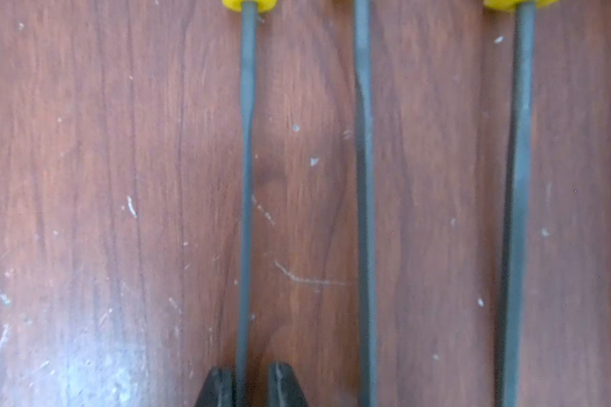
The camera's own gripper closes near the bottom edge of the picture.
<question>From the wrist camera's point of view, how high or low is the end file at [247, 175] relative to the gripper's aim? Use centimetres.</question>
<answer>Up 4.7 cm.</answer>
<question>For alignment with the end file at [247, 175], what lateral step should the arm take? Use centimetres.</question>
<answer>Left 0.3 cm.</answer>
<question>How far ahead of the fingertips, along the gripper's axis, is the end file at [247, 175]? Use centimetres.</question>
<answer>2.2 cm.</answer>
